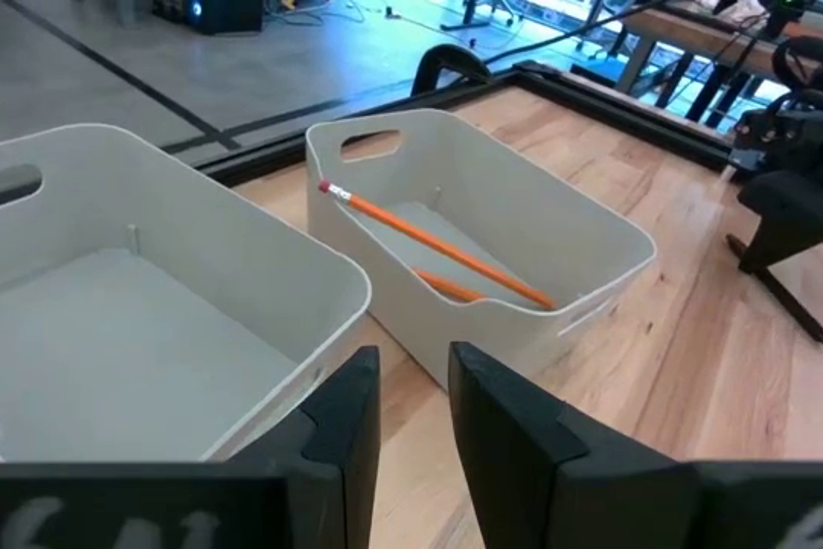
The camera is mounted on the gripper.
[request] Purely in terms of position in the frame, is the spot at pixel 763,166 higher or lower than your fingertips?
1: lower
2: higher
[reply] 2
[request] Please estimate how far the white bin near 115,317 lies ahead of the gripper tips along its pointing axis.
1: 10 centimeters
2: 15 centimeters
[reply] 2
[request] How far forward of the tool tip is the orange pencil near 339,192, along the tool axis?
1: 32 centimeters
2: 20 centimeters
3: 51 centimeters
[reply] 2
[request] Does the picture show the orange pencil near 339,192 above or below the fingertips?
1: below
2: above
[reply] 2
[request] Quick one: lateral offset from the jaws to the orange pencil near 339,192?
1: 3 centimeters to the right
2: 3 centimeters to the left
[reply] 2
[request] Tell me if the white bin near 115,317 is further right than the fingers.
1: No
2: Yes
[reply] 1
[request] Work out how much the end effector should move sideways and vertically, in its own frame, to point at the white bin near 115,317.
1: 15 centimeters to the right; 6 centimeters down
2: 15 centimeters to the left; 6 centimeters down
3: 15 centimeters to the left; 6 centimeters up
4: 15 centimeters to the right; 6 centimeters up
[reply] 2
